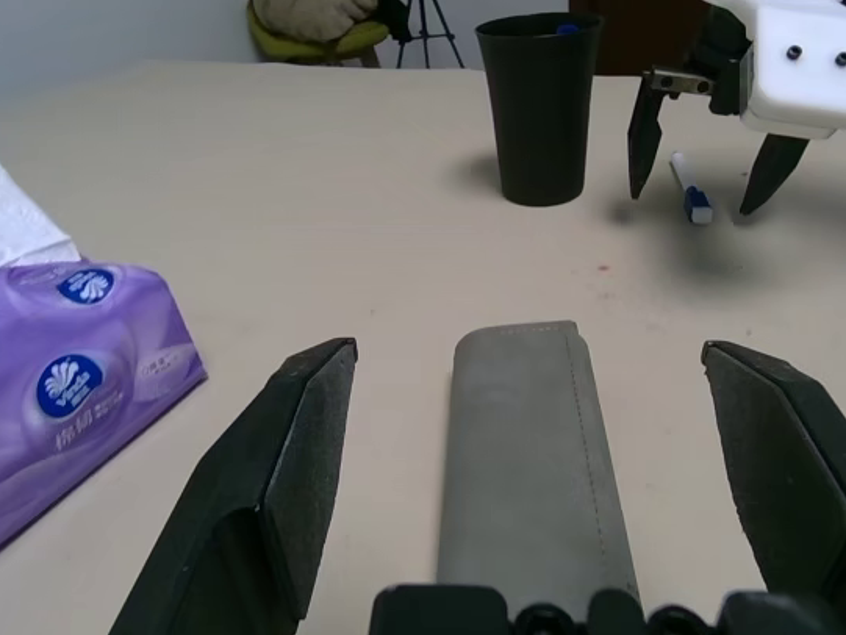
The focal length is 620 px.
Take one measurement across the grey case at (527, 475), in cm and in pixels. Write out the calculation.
Real size ≈ 5.7 cm
Edge pixels: (444, 492), (608, 459)
Apparent size = √((608 − 444)² + (492 − 459)²) = 167 px
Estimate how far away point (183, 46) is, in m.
1.585
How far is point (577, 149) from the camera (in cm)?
42.0
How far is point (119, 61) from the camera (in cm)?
143.9
